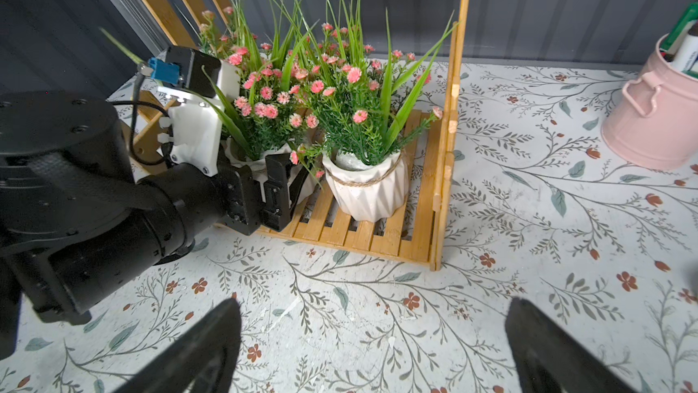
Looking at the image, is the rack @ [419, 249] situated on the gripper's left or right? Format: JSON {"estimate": "right"}
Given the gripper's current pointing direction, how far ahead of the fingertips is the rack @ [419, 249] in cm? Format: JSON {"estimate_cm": 16.1}
